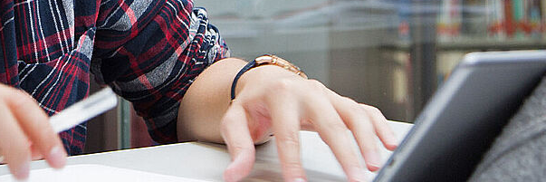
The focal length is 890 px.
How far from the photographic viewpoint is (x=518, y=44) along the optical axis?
258cm

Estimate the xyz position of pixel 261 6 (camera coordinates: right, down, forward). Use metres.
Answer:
(-0.04, -0.28, 2.93)

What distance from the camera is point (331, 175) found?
0.76 meters

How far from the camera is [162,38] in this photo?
1.10 metres

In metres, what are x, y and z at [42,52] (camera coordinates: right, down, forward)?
(-0.26, -0.04, 1.01)

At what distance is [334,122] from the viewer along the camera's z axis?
29.1 inches

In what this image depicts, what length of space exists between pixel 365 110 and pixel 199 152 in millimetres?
189

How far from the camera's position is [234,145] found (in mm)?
756

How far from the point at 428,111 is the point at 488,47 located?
234 cm

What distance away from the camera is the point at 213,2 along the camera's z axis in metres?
2.92

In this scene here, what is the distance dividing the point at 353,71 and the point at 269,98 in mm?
2150

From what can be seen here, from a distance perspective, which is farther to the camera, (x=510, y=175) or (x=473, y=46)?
(x=473, y=46)

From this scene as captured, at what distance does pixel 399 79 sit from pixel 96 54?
1.76 m

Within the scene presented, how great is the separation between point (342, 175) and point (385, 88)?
2106 mm

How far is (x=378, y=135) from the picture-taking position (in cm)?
76

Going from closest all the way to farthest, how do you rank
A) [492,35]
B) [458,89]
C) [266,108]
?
[458,89] → [266,108] → [492,35]

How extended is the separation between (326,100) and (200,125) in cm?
26

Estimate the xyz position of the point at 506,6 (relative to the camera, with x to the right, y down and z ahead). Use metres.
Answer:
(0.67, -0.24, 2.64)

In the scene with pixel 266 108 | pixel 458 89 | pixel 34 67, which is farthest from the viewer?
pixel 34 67

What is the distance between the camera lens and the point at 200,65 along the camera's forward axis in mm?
1118

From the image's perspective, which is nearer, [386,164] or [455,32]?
[386,164]

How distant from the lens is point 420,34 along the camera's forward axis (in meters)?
2.75
